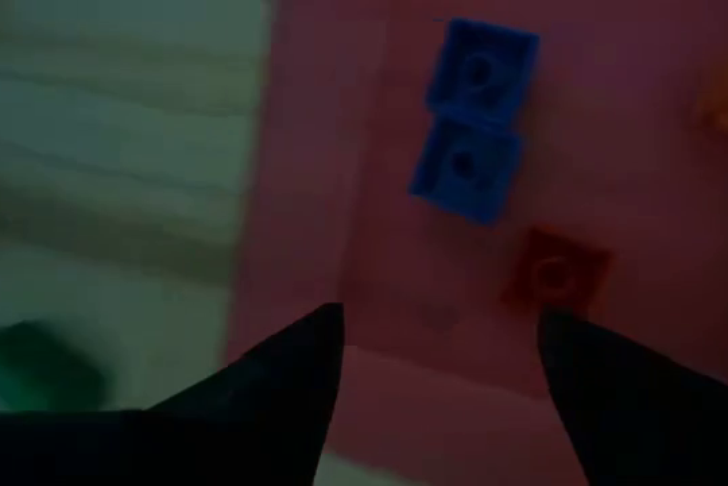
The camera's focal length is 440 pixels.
Swiping the small red brick at (550, 267) away from the gripper: left or right, from the camera's view?
Answer:
Right
If the arm reached for the image centre instead of the small red brick at (550, 267), which way would it need to shift to reach the small red brick at (550, 267), left or right?
Answer:
Right
If the photo is trimmed a little at a time from the bottom, which of the blue brick at (471, 122) or the small red brick at (550, 267) gets cut off first?
Answer:
The small red brick
